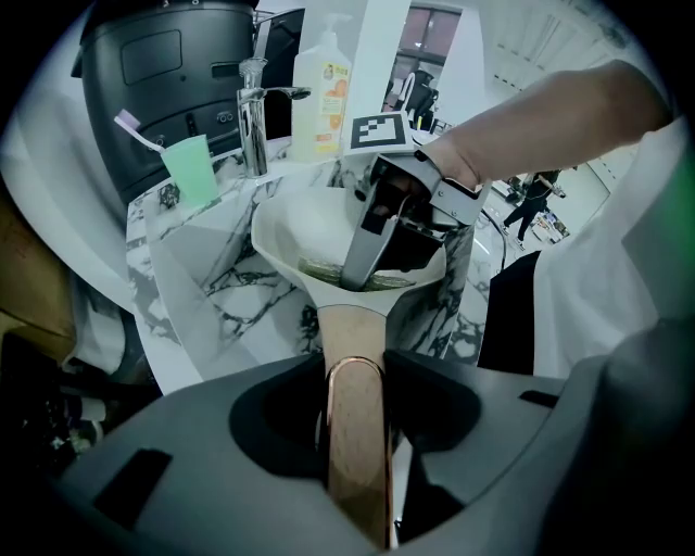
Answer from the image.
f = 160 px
Which sits in front relative to the camera, the scrubber at [382, 285] or the spot at [371, 345]?
The spot at [371, 345].
Tell me: the spot at [452, 220] or the spot at [268, 186], which is nearer the camera?
The spot at [452, 220].
How far apart, point to point, are the spot at [247, 336] and the scrubber at [382, 285]?
22.0 cm.
Check whether the spot at [255, 265] lies at a greater depth than the spot at [247, 336]. Yes or no?
Yes.
distance from the spot at [255, 265] to the spot at [371, 345]?
28.3 cm.
what's the real distance the spot at [268, 186] to the spot at [234, 185]
6.2 cm.
